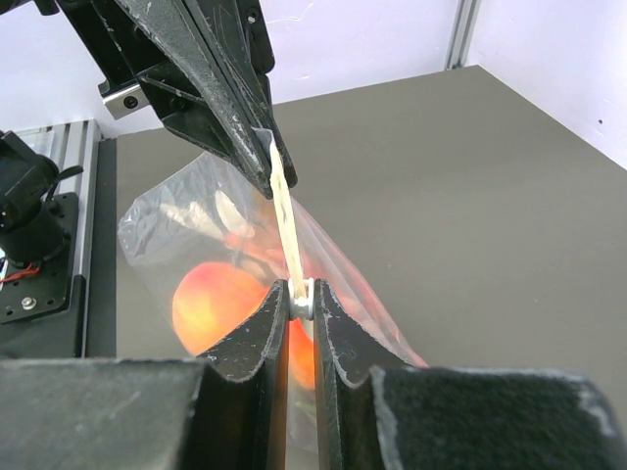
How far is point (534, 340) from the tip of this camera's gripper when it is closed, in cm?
33.1

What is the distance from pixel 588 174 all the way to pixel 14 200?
2.324ft

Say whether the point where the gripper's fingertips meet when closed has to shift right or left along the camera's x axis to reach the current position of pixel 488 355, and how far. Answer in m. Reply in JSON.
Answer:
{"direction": "right", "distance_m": 0.174}

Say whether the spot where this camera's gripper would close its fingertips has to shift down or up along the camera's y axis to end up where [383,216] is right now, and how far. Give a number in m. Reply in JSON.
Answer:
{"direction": "up", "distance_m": 0.048}

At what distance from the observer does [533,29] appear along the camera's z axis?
632mm

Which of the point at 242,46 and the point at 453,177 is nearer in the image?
the point at 242,46

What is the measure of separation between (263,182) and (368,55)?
730 millimetres

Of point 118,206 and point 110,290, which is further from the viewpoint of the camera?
point 118,206

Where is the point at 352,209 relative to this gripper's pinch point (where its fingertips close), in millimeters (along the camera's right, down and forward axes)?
(55, -59, 360)

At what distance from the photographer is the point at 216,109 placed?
12.4 centimetres

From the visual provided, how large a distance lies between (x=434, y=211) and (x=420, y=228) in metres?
0.037

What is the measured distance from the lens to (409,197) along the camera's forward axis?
521mm

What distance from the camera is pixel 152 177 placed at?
56.5 centimetres

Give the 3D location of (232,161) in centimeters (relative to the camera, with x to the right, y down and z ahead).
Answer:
(-3.1, -3.0, 14.8)

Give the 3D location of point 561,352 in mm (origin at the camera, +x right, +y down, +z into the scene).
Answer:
(242, 112, 369)

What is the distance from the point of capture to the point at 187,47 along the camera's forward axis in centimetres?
12.1

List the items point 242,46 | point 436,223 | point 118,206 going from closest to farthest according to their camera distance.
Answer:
point 242,46 < point 436,223 < point 118,206

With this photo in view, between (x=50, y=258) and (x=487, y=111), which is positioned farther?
(x=487, y=111)

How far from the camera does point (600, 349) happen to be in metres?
0.370

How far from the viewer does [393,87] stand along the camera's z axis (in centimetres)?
72.0

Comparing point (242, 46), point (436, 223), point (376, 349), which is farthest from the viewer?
point (436, 223)

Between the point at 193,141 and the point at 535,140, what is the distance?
0.602 meters

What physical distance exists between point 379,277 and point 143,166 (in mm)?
397

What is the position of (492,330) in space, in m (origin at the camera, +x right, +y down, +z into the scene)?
(0.182, 0.094, 0.387)

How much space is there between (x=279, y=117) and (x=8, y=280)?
45.3cm

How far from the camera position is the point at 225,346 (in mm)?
85

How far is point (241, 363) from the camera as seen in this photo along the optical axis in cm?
7.3
